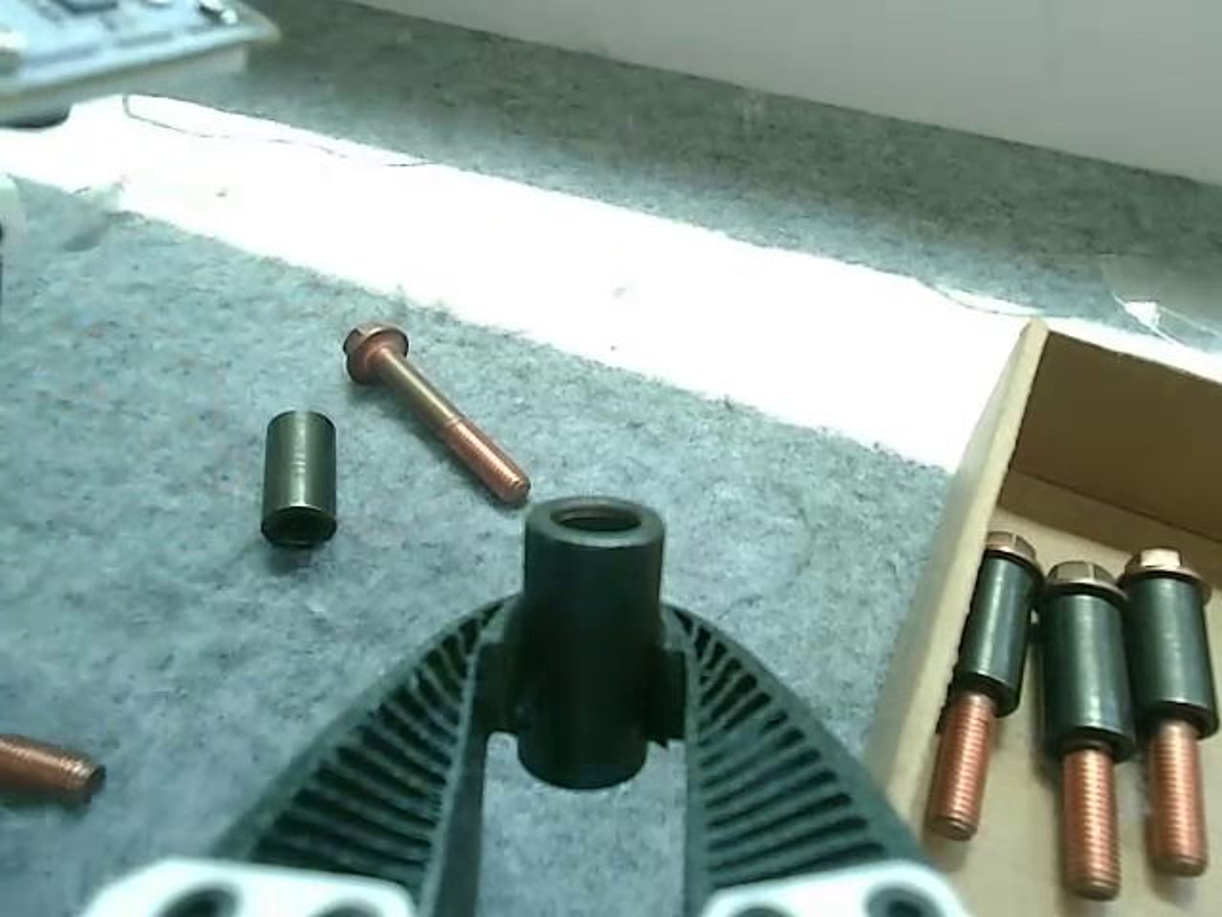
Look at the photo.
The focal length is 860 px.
For a two-finger grasp, how wide is the black sleeve at x=590, y=612? No need to be exact. Tell me briefly. Answer: Close to 19 millimetres.
How far into the scene is the black sleeve at x=590, y=612, counting from the camera? No need to be exact. Answer in a sentence. Answer: The black sleeve at x=590, y=612 sits about 115 millimetres away.
Tell me how long the black sleeve at x=590, y=612 is, end to end. No need to be exact. Answer in a sentence. Answer: It measures roughly 41 millimetres.
